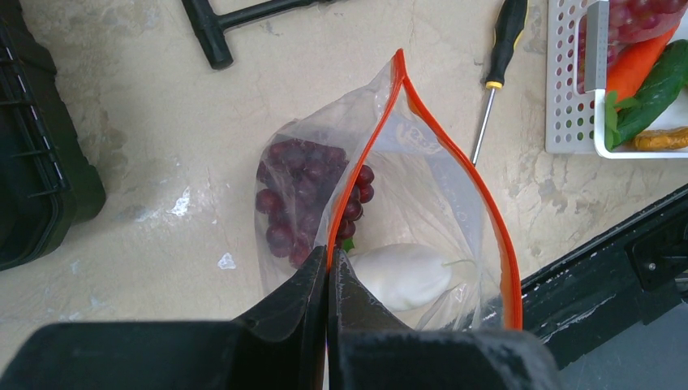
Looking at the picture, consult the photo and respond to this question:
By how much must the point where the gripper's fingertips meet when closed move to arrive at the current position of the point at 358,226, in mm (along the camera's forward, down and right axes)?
(222, 7, 18)

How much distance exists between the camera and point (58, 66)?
306 millimetres

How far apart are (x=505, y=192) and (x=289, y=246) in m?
0.271

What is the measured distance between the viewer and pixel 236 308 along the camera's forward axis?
0.353m

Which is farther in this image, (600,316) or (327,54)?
(600,316)

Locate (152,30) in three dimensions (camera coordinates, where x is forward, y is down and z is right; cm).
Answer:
(31.9, -15.3, -18.0)

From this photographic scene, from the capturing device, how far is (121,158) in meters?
0.321

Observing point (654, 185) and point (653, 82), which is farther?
point (654, 185)

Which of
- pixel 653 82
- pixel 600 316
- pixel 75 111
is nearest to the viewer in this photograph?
pixel 75 111

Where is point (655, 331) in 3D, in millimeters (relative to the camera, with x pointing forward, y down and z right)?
(460, 179, 407)

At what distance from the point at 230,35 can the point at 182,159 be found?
0.418 ft

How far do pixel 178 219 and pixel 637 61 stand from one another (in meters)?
0.517

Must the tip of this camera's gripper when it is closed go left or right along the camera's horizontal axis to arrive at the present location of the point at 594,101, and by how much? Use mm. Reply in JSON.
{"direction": "right", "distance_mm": 242}

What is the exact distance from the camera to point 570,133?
0.370 metres

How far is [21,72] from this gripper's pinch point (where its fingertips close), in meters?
0.227

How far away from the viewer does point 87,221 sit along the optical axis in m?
0.318

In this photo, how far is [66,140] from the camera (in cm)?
27.7

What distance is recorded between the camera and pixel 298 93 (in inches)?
13.79

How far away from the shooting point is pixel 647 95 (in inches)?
15.27

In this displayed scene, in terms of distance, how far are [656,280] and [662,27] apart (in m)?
0.308

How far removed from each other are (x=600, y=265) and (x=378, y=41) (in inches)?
15.23

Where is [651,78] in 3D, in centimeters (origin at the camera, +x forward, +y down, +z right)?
(39.6, -13.5, 34.6)

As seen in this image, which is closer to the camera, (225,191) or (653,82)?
(225,191)

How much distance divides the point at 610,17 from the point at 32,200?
1.697ft

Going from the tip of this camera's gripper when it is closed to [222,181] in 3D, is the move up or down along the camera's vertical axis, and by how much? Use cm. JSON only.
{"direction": "up", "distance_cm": 3.9}

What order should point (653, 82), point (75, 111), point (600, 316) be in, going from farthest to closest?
point (600, 316) > point (653, 82) > point (75, 111)

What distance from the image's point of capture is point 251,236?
0.350 m
